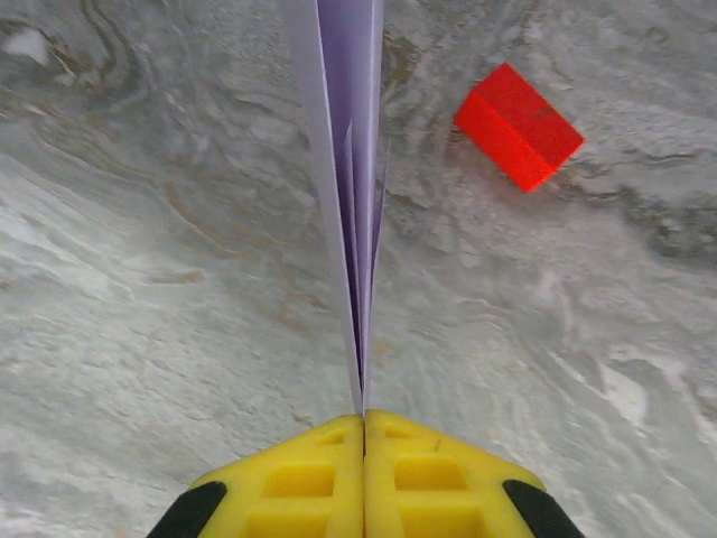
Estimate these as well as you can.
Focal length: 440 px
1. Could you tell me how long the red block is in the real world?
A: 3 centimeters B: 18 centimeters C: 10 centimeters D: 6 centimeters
D
